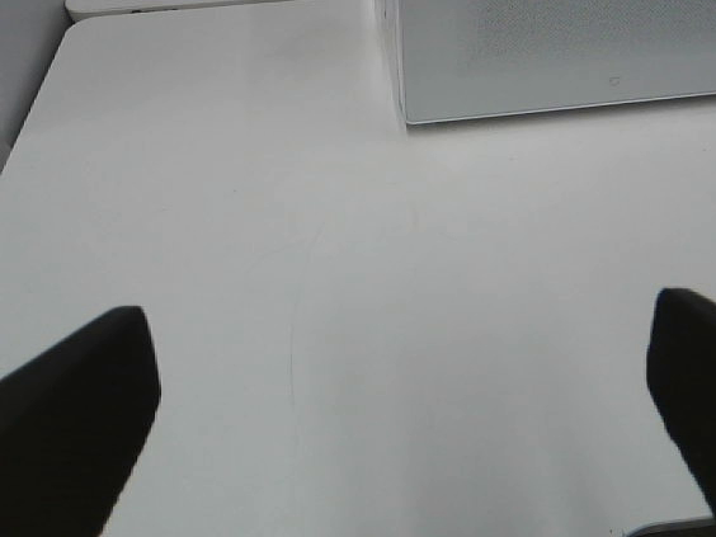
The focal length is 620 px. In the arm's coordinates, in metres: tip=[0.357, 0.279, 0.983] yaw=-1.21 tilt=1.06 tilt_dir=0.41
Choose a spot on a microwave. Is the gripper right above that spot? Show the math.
Microwave: at (505, 26)
Spot straight below the gripper: below the image
Offset right in the image ≈ 0.068 m
Offset up in the image ≈ 0.352 m
Image right, in the arm's axes = (cos(yaw), sin(yaw)) = (cos(-1.21), sin(-1.21)) = (0.353, -0.936)
Image up, in the arm's axes = (-sin(yaw), cos(yaw)) = (0.936, 0.353)
Move = offset right × image right + offset up × image up = 0.068 × (0.353, -0.936) + 0.352 × (0.936, 0.353) = (0.353, 0.061) m
Goal = tip + move = (0.357, 0.279) + (0.353, 0.061) = (0.710, 0.340) m
Distance to move = √(0.353² + 0.061²) = 0.358 m
Lined up (within 0.02 m)? 0.358 ≥ 0.02, so no
